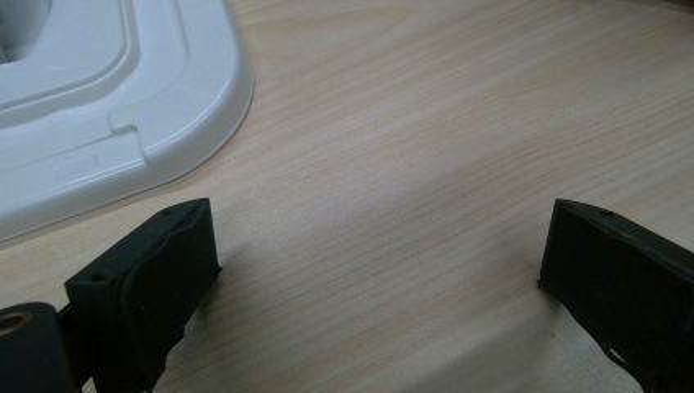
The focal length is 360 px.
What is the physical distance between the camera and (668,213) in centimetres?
10.9

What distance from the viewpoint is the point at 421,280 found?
0.329ft

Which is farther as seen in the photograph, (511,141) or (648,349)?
(511,141)

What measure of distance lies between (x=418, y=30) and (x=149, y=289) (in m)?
0.133

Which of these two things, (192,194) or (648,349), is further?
(192,194)

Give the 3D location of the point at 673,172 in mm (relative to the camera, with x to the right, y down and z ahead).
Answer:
(107, -8, 115)

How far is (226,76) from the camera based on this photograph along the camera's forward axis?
0.115m

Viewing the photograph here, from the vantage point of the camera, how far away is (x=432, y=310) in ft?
0.318

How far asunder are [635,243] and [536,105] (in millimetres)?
76

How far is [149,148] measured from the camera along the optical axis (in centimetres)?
10.4

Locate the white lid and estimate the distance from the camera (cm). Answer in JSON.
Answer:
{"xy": [99, 105], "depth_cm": 11.9}

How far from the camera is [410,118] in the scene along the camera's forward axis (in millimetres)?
125

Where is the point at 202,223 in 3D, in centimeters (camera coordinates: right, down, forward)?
(-3.3, 0.6, 8.0)

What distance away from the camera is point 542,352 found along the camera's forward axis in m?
0.092

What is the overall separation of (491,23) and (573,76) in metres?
0.039

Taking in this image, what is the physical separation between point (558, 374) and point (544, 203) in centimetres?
4.8

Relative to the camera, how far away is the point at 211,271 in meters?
0.088

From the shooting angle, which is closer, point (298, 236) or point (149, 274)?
point (149, 274)
